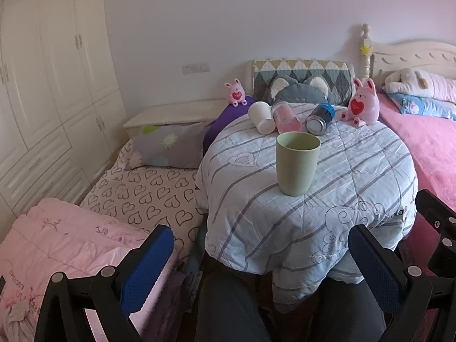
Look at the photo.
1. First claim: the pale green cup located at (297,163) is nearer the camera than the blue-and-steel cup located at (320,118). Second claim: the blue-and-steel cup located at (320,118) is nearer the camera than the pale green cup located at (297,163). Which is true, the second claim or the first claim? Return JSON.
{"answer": "the first claim"}
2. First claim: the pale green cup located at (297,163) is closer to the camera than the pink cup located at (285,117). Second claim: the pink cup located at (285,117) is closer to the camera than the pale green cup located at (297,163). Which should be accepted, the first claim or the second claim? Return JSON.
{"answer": "the first claim"}
